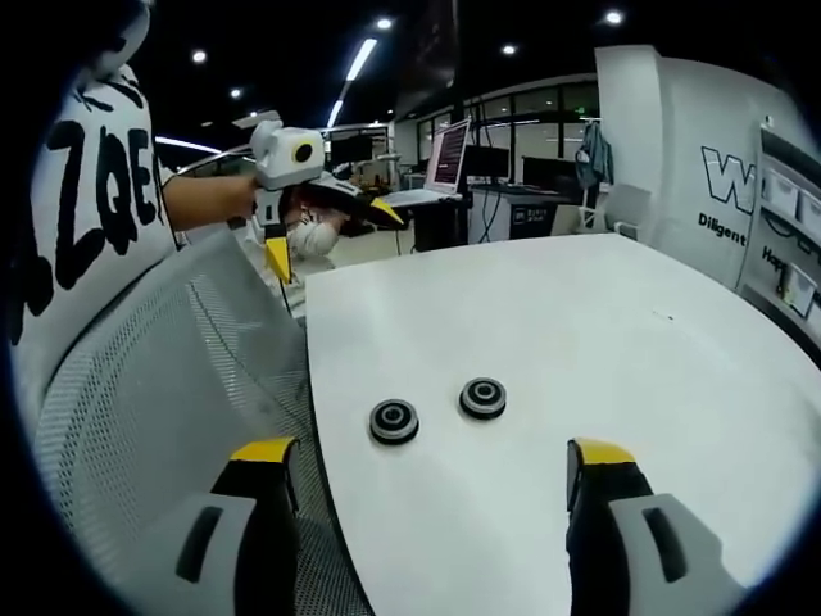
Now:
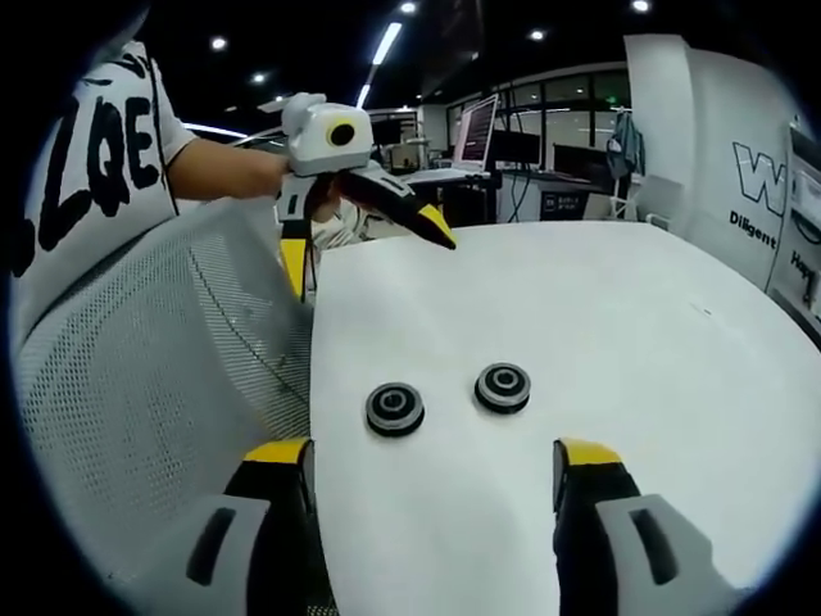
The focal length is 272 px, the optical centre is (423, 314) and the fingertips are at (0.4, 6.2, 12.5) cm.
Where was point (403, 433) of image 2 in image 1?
[402, 441]
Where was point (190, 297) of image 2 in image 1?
[194, 325]
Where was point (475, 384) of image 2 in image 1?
[459, 396]
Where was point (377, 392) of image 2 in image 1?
[379, 407]
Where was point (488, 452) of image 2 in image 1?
[475, 453]
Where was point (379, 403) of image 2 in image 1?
[381, 417]
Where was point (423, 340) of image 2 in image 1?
[410, 359]
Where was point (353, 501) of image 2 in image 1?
[367, 501]
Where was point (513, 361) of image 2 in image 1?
[490, 375]
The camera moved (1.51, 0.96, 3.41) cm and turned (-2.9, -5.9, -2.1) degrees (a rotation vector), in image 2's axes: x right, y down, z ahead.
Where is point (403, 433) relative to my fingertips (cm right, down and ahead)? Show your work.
Same point in image 1: (402, 441)
Lens distortion: small
Without the rotation = (402, 441) rotated by (2.9, 5.9, 2.1) degrees = (426, 424)
Parallax in x = 426 - 403 = 23 px
Pixels from centre = 426 - 423 = 3 px
Depth = (focal length · move right - pixels from centre · move ahead) / parallax = (272 · 1.51 - 3 · 3.41) / 23 = (410.72 - 10.23) / 23 = 400.49 / 23 = 17.4 cm
Right of the camera ≈ -1.4 cm
Down from the camera ≈ 8.2 cm
From the fingertips = (right, down, depth) - fingertips = (-1.4, 8.2, 17.4) - (0.4, 6.2, 12.5) = (-1.8, 2.0, 4.9) cm
If I closed now, would that point be between the fingertips? no
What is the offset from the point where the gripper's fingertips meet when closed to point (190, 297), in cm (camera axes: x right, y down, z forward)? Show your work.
Same point in image 1: (194, 325)
Lens distortion: too large to triangulate
Depth by eye ≈ 19.5 cm
Right of the camera ≈ -23.1 cm
Down from the camera ≈ -1.7 cm
From the fingertips = (right, down, depth) - fingertips = (-23.1, -1.7, 19.5) - (0.4, 6.2, 12.5) = (-23.5, -7.9, 7.0) cm
If I closed now, would that point be between the fingertips? no
